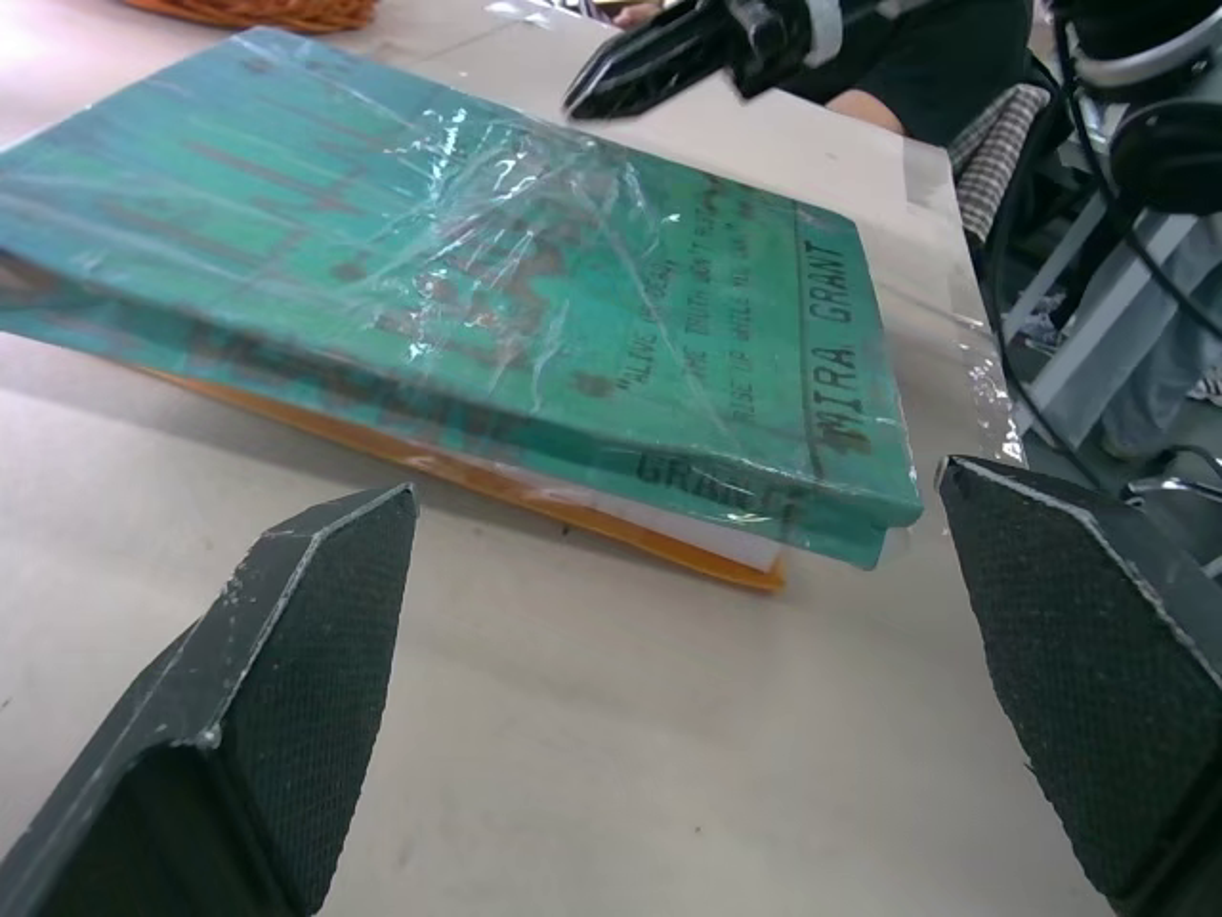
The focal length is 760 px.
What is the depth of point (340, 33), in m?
0.473
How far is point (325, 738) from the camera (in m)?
0.071
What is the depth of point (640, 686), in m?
0.190
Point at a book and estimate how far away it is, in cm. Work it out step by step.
Location: (291, 220)
Edges: (19, 146), (895, 389)
Span in the image = √((895 - 19)² + (389 - 146)²) = 909 px
True span ≈ 25.1 cm
Distance from the camera = focal length · true span / span in the image = 760 · 25.1 / 909 = 21.0 cm
